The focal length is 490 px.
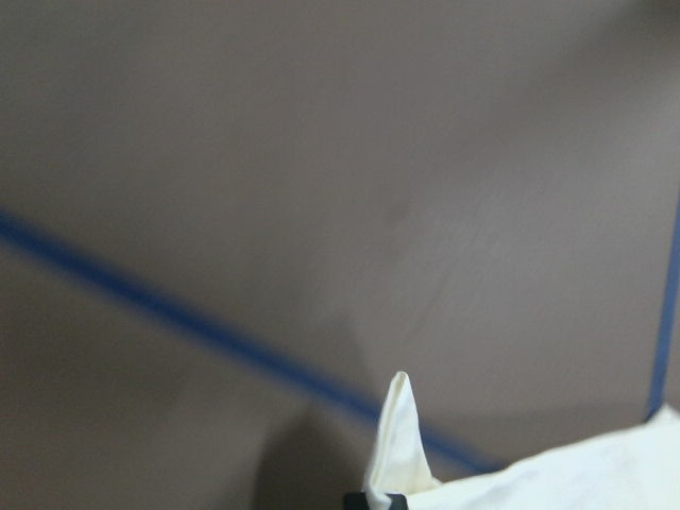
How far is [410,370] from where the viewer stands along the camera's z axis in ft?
0.706

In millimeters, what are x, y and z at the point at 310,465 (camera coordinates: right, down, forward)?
(-12, 82, 194)

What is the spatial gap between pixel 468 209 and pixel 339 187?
0.067 meters

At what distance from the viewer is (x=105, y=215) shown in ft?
0.627

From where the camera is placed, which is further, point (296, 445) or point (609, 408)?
point (609, 408)

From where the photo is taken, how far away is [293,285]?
0.679ft

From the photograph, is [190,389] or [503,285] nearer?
[190,389]

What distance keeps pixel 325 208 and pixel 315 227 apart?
10 mm

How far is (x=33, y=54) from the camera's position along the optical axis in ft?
0.641

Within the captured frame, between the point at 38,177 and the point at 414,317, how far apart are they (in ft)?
0.532

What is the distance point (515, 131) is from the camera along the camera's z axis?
26.5cm

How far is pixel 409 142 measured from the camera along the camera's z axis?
24.2 cm

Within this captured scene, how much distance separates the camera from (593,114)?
0.943 ft

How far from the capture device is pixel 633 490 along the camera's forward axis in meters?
0.236

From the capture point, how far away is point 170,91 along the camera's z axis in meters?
0.210

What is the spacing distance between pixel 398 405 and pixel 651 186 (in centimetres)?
21.6

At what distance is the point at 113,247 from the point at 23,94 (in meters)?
0.070

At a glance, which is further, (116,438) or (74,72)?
(74,72)

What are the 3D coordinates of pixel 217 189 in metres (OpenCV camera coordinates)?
(-0.051, -0.028, 0.206)

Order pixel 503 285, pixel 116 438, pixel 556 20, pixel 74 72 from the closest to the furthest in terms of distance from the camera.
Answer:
1. pixel 116 438
2. pixel 74 72
3. pixel 503 285
4. pixel 556 20

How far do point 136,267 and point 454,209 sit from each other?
5.74 inches

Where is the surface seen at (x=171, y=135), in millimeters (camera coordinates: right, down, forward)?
(-70, -51, 206)

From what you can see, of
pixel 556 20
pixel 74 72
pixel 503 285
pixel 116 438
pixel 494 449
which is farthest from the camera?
pixel 556 20
